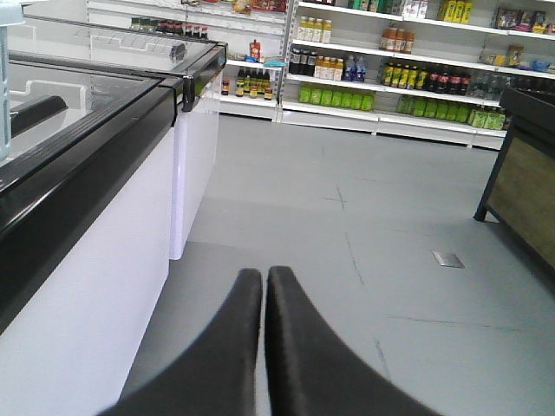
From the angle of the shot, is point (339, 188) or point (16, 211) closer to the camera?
point (16, 211)

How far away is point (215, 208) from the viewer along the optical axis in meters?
2.166

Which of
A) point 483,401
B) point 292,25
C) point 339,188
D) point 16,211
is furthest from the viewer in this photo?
point 292,25

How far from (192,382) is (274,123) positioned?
3750 mm

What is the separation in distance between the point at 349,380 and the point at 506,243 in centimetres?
248.2

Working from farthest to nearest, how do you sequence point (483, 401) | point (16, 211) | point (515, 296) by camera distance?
point (515, 296) > point (483, 401) > point (16, 211)

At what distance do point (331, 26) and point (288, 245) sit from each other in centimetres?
255.6

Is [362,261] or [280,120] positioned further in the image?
[280,120]

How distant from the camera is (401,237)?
214.0 cm

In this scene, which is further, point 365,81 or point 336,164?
point 365,81

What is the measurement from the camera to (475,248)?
213.8 cm

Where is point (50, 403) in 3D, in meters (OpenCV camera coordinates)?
(-0.236, 0.234, 0.470)

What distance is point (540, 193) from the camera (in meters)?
1.942

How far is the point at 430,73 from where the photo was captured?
12.497 ft

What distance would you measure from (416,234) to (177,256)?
4.685 ft

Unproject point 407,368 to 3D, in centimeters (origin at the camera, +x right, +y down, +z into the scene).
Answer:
(44.0, 56.6, 135.5)

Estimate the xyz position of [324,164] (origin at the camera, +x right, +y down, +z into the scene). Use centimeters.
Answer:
(40.2, -17.3, 297.3)

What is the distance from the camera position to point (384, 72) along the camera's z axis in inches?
150.40

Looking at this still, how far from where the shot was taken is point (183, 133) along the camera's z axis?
3.328 ft

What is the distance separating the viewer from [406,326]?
1.536 meters

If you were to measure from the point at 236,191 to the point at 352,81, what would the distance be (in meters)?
1.918

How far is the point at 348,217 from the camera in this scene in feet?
7.447

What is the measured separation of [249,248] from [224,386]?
1.817 meters
